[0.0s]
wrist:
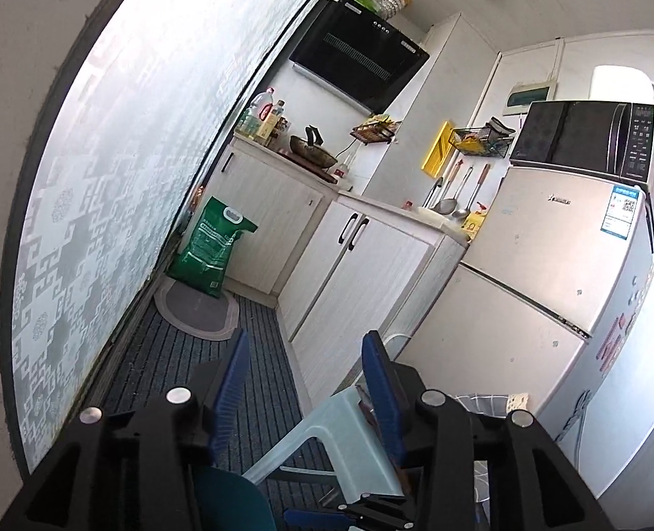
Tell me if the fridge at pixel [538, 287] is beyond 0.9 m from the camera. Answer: No.
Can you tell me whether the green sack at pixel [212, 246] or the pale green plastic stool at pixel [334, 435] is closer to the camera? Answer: The pale green plastic stool, by the look of it.
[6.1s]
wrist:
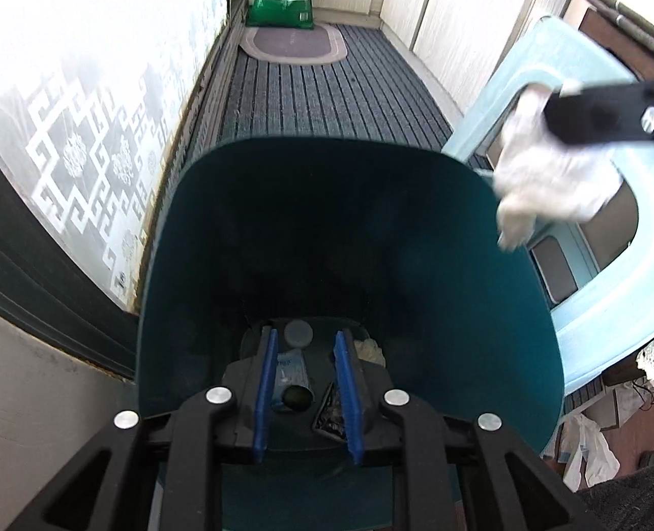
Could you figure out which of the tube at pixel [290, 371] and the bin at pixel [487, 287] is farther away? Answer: The tube is deeper.
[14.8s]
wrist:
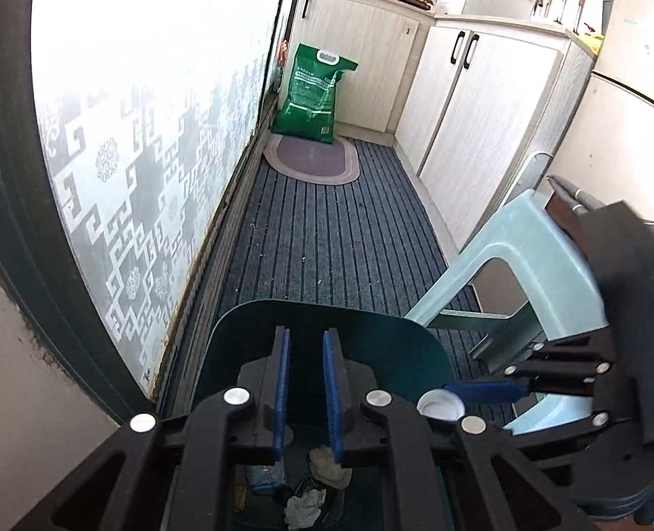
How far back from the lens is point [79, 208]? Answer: I'd say 0.13 m.
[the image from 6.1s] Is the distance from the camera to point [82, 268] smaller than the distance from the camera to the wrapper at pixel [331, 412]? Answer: Yes.
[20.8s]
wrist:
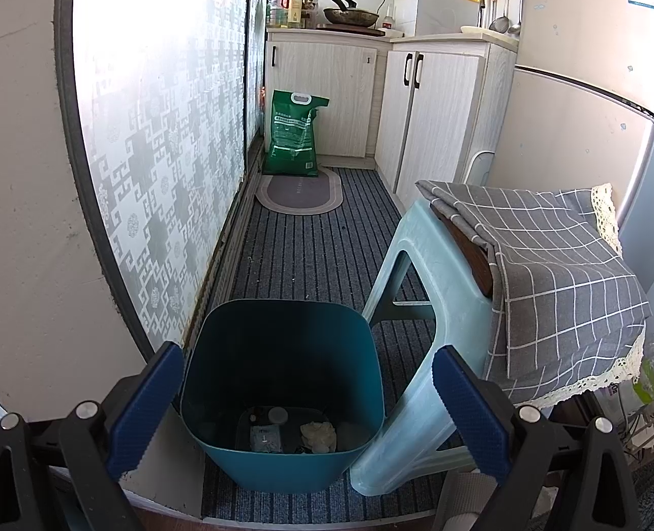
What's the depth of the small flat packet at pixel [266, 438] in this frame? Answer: About 0.49 m from the camera.
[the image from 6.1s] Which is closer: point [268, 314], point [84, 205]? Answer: The nearer one is point [84, 205].
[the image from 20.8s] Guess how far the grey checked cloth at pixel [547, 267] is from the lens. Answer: It's roughly 0.24 m from the lens.
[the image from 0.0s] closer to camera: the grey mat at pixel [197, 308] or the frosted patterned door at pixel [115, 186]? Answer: The frosted patterned door is nearer the lens.
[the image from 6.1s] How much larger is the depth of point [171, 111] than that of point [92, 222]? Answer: Roughly 0.16 m.
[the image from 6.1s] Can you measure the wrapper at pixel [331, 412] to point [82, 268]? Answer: Best guess: 0.31 m.
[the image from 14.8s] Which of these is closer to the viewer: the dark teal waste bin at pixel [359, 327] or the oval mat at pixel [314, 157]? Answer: The dark teal waste bin is in front.
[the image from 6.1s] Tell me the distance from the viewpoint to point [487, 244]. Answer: About 0.21 m.
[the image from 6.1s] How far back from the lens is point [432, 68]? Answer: Its depth is about 0.77 m.
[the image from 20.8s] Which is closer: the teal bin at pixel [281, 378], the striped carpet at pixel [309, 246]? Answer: That's the teal bin.
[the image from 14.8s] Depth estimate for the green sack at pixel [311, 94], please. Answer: Looks like 1.14 m.
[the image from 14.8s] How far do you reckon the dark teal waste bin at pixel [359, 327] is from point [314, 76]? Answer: I'd say 1.17 m.
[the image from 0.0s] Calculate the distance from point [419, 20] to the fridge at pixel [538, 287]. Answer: I get 2.11 m.
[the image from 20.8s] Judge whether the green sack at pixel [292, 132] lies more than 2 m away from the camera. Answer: No.
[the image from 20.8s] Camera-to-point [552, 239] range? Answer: The camera is 0.32 m from point [552, 239].
